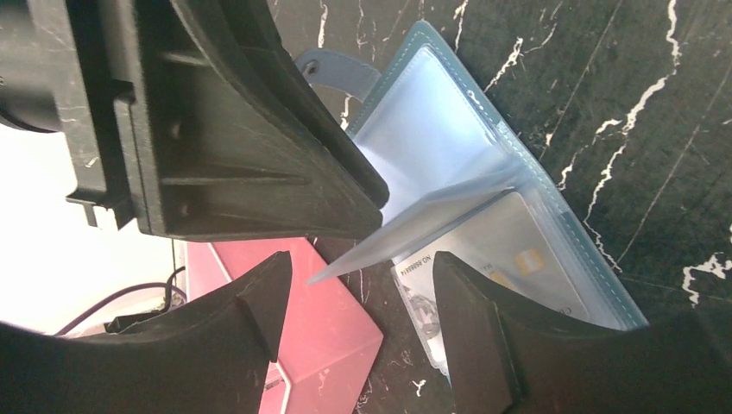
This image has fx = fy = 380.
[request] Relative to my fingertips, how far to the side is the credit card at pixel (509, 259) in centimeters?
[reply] Right by 7.1 cm
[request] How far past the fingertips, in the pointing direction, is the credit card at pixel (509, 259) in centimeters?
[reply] 0.6 cm
